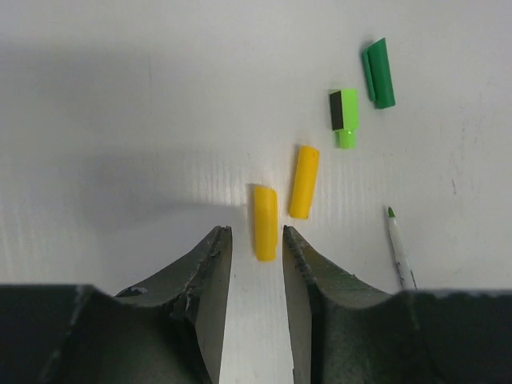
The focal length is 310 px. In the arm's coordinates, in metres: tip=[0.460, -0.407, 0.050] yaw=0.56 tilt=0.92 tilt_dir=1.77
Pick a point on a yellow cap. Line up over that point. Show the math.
Yellow cap: pixel (306, 170)
Spot straight below the gripper: (236, 225)
Error right in the image: about 0.036 m
Error up in the image: about 0.032 m
Image right, in the arm's axes = (cos(yaw), sin(yaw)) = (cos(0.56), sin(0.56)) = (0.847, 0.531)
Image up, in the arm's axes = (-sin(yaw), cos(yaw)) = (-0.531, 0.847)
Move = error right * image right + error up * image up = 0.036 * (0.847, 0.531) + 0.032 * (-0.531, 0.847) = (0.013, 0.046) m
Target = tip + move = (0.460, -0.407) + (0.013, 0.046) = (0.473, -0.361) m
Distance to move = sqrt(0.013^2 + 0.046^2) = 0.048 m
Lined up before moving (within 0.02 m)? 0.048 >= 0.02, so no
